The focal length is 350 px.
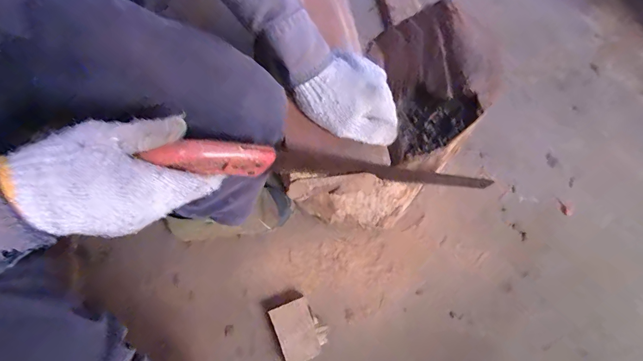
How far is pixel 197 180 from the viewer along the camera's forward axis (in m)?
0.30

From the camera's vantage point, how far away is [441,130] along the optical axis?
51.4 cm

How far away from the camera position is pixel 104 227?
28.4 centimetres

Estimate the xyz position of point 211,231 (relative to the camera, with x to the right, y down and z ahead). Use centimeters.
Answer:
(-23.6, 11.0, 75.8)

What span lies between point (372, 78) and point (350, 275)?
0.45 m

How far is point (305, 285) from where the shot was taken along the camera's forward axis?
2.404 feet

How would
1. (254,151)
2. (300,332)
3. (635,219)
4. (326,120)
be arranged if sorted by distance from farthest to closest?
1. (635,219)
2. (300,332)
3. (326,120)
4. (254,151)

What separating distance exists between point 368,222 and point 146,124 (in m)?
0.53

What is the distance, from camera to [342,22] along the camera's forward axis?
1.628ft

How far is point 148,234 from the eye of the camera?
2.402 feet

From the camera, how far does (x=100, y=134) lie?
0.27 m

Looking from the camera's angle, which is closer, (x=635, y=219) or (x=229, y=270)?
(x=229, y=270)

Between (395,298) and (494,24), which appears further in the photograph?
(494,24)

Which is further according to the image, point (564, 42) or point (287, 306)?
point (564, 42)

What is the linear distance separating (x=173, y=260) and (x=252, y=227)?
0.580ft

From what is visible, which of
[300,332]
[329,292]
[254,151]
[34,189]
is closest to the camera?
[34,189]

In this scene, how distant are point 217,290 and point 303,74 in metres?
0.53

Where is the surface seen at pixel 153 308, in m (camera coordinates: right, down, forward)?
(-0.338, 0.256, 0.710)

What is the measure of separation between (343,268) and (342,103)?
0.44 m

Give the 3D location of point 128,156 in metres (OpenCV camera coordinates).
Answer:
(-0.149, -0.018, 0.273)

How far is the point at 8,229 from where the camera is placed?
242 millimetres

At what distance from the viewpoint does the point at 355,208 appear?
0.68 meters

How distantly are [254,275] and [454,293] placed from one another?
0.43m
